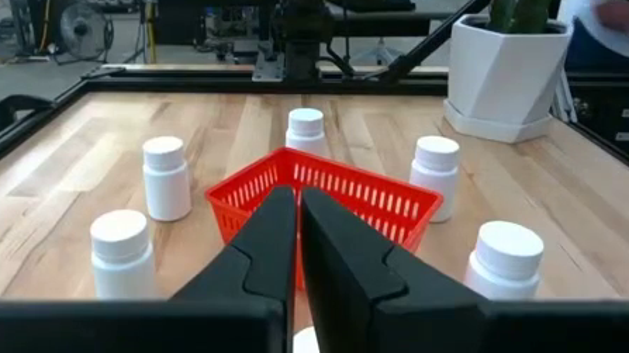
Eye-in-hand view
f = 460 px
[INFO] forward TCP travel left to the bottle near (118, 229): 13.6 cm
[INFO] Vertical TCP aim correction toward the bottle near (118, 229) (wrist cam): Down
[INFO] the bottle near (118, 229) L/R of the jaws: Left
